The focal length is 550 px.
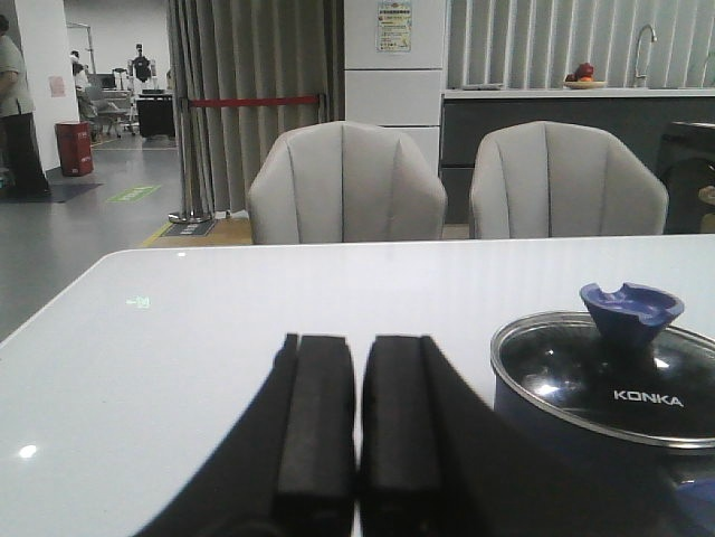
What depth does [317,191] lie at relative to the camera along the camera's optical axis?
1.386 m

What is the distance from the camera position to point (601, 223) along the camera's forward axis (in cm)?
137.6

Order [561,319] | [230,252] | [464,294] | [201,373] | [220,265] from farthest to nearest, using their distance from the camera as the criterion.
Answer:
[230,252]
[220,265]
[464,294]
[201,373]
[561,319]

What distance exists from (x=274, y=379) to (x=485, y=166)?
1.317 meters

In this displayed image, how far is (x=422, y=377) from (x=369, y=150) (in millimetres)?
1336

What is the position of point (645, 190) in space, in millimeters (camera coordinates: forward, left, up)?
(1311, -680, 126)

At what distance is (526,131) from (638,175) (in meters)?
0.288

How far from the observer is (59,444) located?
42.9 cm

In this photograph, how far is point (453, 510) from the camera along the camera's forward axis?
0.071 meters

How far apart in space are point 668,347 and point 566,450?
12.6 cm

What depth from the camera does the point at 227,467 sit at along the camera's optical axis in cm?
7.0

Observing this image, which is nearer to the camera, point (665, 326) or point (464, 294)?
point (665, 326)

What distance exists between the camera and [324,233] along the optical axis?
1.403m

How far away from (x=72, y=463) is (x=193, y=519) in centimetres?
41.8

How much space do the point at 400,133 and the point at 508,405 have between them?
44.72 inches

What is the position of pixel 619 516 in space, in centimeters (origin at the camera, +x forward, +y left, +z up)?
(6.3, -3.0, -3.1)

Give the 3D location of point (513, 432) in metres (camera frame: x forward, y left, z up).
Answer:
(0.078, -0.022, -0.027)

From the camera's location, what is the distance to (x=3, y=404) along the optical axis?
0.482 meters

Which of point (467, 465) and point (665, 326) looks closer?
point (467, 465)

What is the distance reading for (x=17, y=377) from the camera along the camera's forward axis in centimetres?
52.5

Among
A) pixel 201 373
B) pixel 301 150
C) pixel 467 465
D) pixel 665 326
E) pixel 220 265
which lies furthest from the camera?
pixel 301 150

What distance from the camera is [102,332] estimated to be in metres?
0.617
